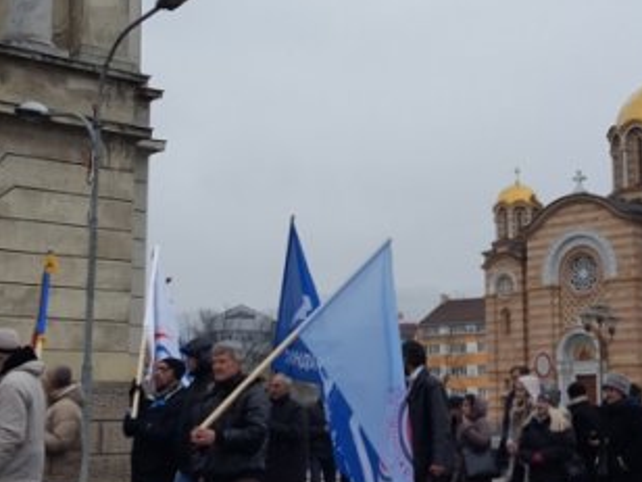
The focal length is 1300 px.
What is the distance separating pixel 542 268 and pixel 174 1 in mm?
51914

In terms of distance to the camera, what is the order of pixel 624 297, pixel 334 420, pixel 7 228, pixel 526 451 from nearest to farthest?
pixel 334 420, pixel 526 451, pixel 7 228, pixel 624 297

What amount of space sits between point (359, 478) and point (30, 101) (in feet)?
36.5

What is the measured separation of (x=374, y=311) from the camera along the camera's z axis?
31.9 feet

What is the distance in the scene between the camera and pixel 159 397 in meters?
10.9

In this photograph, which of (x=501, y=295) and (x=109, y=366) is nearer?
(x=109, y=366)

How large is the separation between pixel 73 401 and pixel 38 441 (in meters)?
1.76

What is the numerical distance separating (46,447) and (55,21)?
1217 cm

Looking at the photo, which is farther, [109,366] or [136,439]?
[109,366]

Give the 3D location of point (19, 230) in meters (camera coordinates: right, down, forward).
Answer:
(-4.45, -0.16, 19.70)

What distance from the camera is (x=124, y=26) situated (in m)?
21.8

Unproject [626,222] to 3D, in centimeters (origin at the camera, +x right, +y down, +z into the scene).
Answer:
(1497, -91, 6297)

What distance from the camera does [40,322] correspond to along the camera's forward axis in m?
19.2

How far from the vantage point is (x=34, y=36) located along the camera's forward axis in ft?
66.1

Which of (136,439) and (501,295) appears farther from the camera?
(501,295)

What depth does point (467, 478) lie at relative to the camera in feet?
43.2

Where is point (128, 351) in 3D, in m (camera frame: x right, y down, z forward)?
(-3.05, 1.75, 21.02)

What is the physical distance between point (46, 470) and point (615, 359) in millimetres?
53966

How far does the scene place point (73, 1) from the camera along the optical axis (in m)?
21.3

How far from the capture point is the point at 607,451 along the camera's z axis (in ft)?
39.6

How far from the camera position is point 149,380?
1595 centimetres

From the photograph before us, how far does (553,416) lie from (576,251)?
2098 inches

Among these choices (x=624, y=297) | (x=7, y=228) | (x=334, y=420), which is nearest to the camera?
(x=334, y=420)
